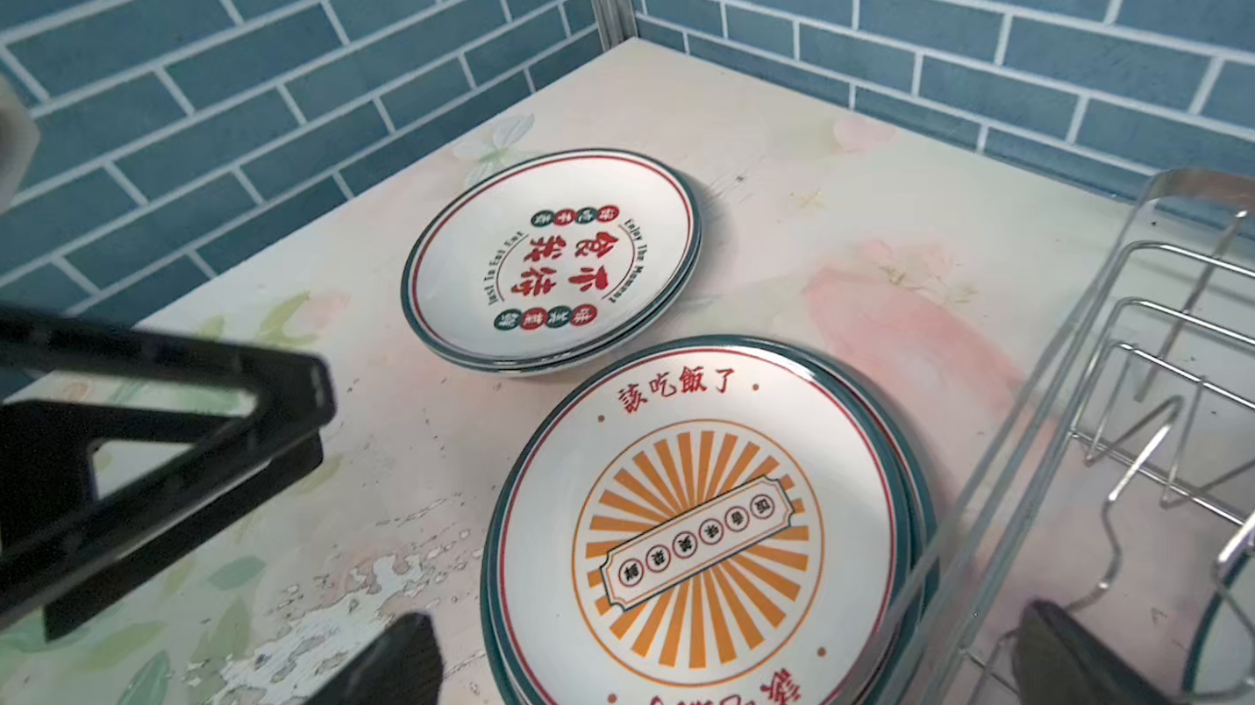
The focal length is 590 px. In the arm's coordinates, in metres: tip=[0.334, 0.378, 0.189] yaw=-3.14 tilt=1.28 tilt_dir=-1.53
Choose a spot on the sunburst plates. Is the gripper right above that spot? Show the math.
Sunburst plates: pixel (700, 549)
Spot straight below the gripper: below the image
Offset right in the image ≈ -0.026 m
Offset up in the image ≈ 0.087 m
Image right, in the arm's axes = (cos(yaw), sin(yaw)) = (cos(-3.14), sin(-3.14)) = (-1.000, -0.002)
Image up, in the arm's axes = (-sin(yaw), cos(yaw)) = (0.002, -1.000)
Move = offset right × image right + offset up × image up = -0.026 × (-1.000, -0.002) + 0.087 × (0.002, -1.000) = (0.026, -0.087) m
New position = tip + move = (0.334, 0.378) + (0.026, -0.087) = (0.360, 0.291) m
Distance to move = √(0.026² + (-0.087)²) = 0.091 m
Lined up (within 0.02 m)? 0.091 ≥ 0.02, so no
